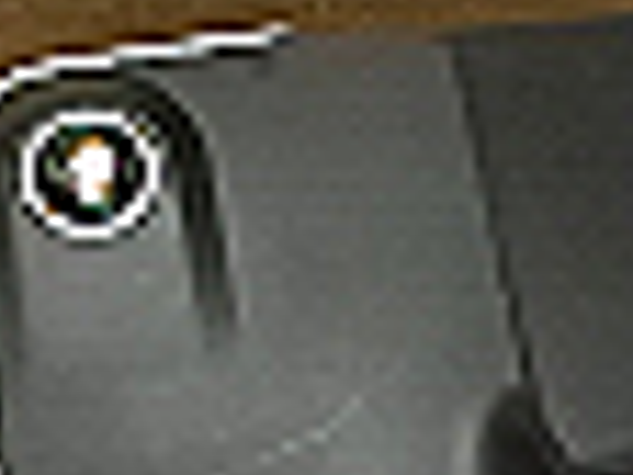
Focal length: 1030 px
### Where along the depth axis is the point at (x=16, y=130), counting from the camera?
459 mm

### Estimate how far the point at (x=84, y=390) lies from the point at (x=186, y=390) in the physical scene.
40 mm

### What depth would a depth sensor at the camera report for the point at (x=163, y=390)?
457 mm

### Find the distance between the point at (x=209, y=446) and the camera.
455 mm

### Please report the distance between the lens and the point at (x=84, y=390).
453 mm

